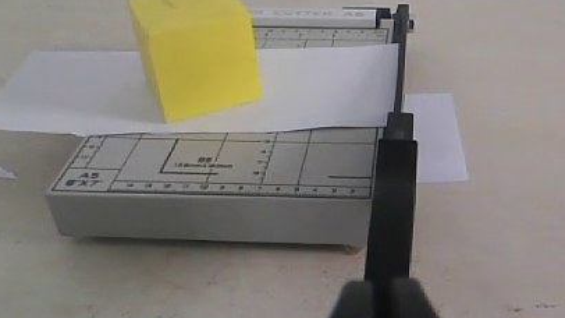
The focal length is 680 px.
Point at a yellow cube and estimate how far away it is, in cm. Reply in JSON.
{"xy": [194, 31], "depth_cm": 39.7}
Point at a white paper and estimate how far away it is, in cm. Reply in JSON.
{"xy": [440, 161], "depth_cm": 44.7}
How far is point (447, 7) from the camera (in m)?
0.642
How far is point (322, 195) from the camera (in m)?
0.363
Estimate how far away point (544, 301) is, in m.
0.350
